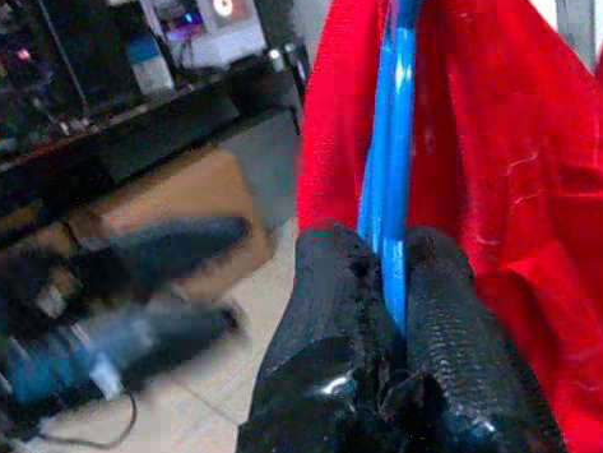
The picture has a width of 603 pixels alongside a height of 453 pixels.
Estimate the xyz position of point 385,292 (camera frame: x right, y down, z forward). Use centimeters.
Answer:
(1.2, 1.0, 7.5)

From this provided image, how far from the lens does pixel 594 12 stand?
0.95 metres

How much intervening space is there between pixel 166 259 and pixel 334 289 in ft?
0.57

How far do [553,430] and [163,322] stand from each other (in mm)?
131

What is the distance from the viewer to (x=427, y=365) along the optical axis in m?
0.06

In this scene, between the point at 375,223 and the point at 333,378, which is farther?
the point at 375,223

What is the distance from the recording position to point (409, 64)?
0.09m

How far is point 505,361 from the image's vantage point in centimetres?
6.1

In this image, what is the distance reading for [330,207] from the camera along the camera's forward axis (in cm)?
13.6

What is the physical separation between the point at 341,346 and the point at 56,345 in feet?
0.45

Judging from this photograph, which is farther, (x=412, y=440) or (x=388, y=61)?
(x=388, y=61)

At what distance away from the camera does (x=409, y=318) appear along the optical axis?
7.0 cm

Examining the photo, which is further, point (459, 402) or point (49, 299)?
point (49, 299)

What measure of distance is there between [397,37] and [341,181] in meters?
0.05

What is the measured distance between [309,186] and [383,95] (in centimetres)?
4.5

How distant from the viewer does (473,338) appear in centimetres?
6.3

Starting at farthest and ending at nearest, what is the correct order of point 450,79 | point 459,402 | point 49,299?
point 49,299, point 450,79, point 459,402

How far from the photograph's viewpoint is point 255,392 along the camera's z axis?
65mm

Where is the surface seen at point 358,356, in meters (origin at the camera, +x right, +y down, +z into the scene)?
(0.007, 0.015, 0.061)

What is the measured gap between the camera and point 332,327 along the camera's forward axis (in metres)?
0.07

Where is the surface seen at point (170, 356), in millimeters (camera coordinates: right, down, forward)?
(-41, 41, 168)

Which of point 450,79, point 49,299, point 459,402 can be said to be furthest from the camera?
point 49,299
